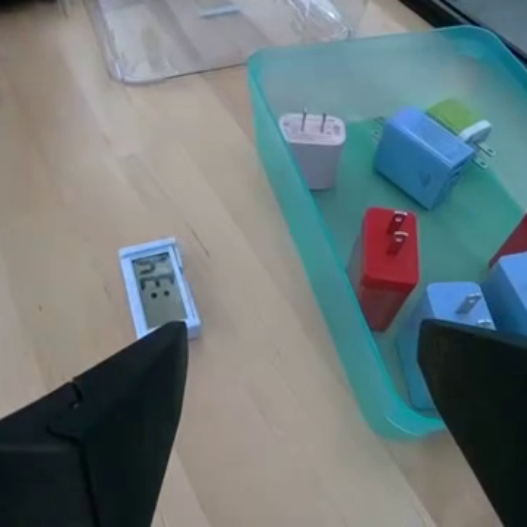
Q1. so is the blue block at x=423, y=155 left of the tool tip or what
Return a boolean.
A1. false

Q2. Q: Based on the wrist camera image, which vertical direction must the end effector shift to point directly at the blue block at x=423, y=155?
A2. up

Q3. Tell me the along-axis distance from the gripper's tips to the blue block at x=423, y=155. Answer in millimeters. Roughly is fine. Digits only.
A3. 216

